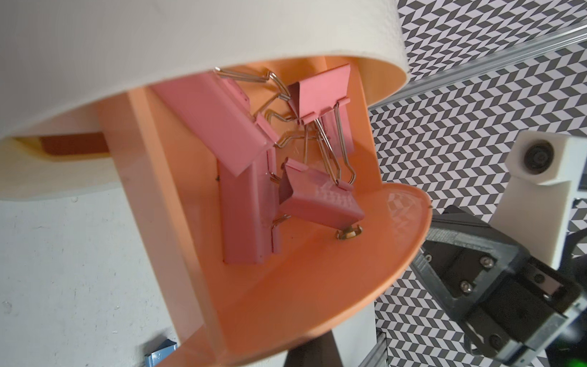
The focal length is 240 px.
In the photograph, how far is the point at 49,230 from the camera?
0.192 meters

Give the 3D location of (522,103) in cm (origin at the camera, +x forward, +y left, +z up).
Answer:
(61.8, -59.7, 19.7)

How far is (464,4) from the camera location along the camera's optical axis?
0.481m

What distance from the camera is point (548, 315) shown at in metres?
0.141

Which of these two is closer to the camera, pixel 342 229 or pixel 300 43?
pixel 300 43

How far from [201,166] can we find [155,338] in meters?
0.221

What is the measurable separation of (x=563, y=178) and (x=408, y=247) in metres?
0.135

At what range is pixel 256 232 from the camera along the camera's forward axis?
0.117 metres

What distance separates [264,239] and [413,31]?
61.9 cm

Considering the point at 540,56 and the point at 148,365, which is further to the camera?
the point at 540,56

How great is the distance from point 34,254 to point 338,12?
25.7cm

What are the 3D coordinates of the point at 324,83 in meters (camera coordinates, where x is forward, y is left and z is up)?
(0.159, -0.021, 0.062)

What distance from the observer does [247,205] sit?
0.117m

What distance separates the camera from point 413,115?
77.3 cm

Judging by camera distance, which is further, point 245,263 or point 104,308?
point 104,308

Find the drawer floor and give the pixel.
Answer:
(309,292)

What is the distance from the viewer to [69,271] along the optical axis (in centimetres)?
19.9

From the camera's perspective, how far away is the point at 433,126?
2.429 ft
